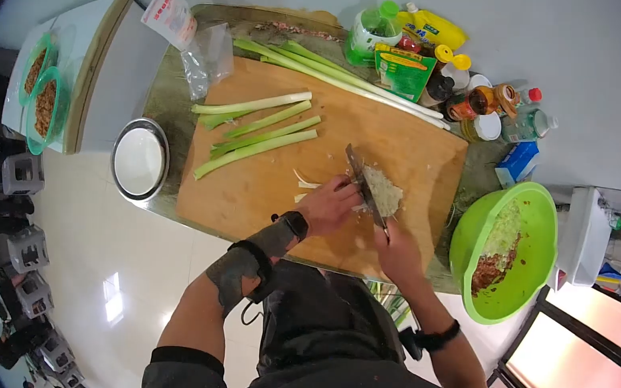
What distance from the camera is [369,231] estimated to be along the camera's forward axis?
1.811 feet

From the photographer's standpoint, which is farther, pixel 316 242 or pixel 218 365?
pixel 316 242

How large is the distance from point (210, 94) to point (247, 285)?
16.80 inches

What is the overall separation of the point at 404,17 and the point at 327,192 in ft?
1.301

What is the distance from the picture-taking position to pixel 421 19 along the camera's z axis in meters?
0.355

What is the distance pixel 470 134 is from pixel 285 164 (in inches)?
18.61

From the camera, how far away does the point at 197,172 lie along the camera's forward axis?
0.523 m

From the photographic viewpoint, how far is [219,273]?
1.007 ft

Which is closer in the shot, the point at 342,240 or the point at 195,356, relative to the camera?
the point at 195,356

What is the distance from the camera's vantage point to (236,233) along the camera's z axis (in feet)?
1.793

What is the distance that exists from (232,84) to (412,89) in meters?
0.407

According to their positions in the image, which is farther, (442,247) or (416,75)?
(442,247)

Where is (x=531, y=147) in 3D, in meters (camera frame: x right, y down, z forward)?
(0.638, -0.137, 0.490)

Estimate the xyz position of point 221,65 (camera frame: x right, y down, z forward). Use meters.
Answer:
(-0.218, -0.306, 0.504)

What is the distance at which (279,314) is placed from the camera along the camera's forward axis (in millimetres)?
469

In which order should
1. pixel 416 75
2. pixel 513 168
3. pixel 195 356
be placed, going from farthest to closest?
pixel 513 168 → pixel 416 75 → pixel 195 356

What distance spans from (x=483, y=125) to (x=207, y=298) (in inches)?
25.37

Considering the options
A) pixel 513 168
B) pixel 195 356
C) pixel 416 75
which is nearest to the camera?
pixel 195 356

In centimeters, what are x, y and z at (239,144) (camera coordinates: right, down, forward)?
(-15.7, -10.8, 51.8)

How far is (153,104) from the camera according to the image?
0.535 m

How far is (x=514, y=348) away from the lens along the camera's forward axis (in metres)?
1.369

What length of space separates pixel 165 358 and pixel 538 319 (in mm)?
2732

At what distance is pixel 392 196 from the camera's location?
52.9 centimetres
